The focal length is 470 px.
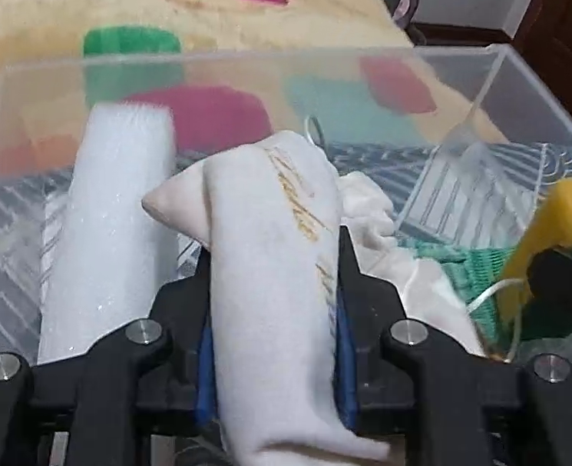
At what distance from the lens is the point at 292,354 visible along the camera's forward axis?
0.09 meters

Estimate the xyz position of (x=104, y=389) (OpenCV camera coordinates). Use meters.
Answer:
(-0.028, 0.026, 0.069)

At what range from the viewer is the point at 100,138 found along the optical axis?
0.441ft

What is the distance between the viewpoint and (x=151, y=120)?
0.471 feet

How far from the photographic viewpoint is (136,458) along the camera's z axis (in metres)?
0.06

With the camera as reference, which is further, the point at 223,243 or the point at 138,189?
the point at 138,189

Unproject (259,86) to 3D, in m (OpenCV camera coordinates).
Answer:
(-0.012, -0.064, 0.202)

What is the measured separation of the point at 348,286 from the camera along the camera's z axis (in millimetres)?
98

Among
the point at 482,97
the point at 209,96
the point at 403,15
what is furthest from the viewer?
the point at 403,15

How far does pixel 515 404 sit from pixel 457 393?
0.01 m

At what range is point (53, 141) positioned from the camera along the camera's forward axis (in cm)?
19.2

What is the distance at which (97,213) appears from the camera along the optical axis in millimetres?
121

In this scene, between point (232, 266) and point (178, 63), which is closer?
point (232, 266)

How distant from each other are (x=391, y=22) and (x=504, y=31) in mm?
1825

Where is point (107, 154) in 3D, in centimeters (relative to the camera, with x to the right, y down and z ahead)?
(-5.3, -2.1, 13.1)

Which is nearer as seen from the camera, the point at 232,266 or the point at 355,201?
the point at 232,266

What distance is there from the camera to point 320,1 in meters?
0.65

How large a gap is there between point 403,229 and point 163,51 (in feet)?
1.05

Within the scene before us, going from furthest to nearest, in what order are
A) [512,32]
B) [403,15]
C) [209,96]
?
[512,32], [403,15], [209,96]

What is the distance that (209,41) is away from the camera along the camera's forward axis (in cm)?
47.5

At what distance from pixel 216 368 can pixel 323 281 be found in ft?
0.09

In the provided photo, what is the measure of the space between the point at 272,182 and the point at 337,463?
0.06m

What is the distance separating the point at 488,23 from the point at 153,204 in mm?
2426
